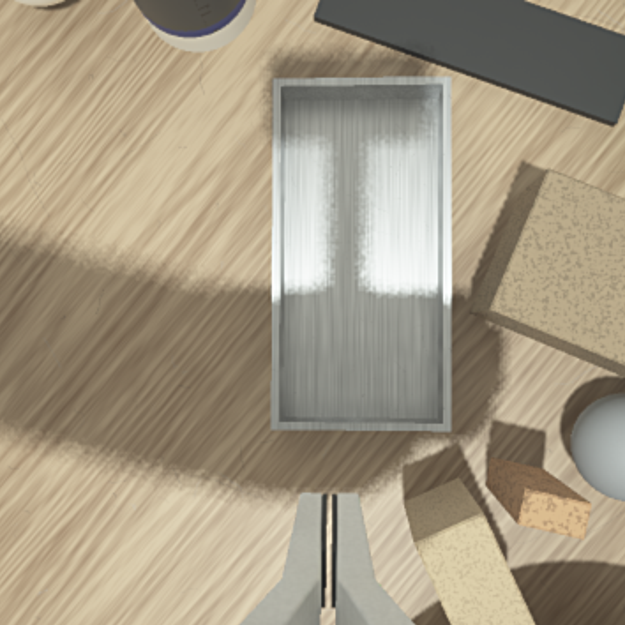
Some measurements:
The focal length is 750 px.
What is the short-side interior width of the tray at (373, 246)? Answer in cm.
6.2 cm.
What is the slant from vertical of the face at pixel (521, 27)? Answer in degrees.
90°.
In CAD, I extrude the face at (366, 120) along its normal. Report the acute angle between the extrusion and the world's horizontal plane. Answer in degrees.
90°.
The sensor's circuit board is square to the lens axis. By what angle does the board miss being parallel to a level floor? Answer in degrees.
4°.
